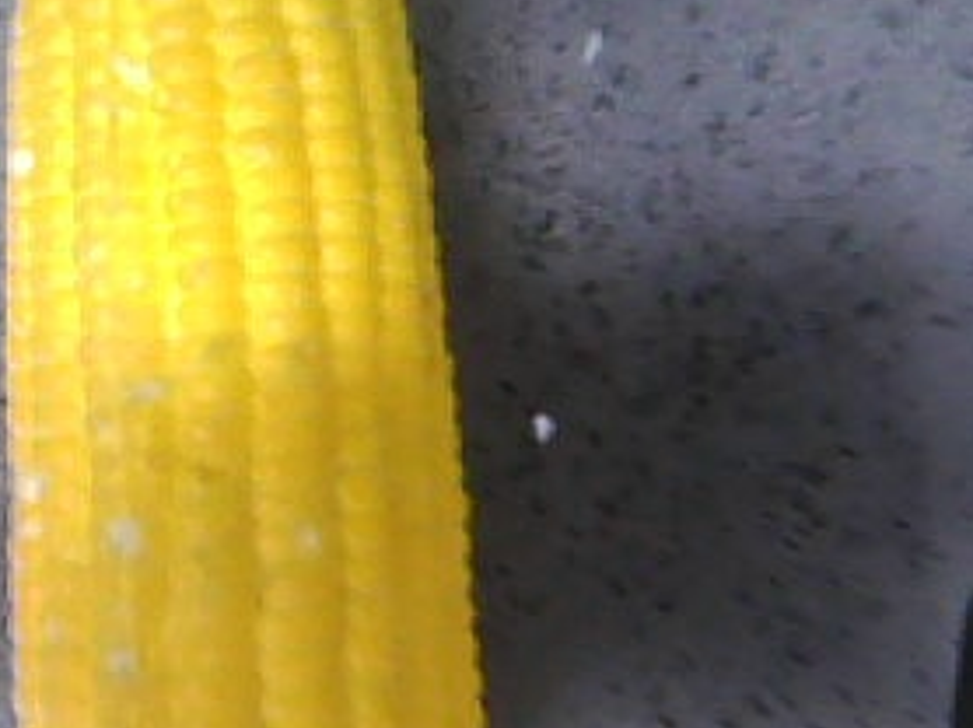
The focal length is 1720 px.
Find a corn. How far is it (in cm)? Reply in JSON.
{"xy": [243, 565], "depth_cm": 17.8}
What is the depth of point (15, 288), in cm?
19.1
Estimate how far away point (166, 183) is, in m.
0.182
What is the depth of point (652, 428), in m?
0.231
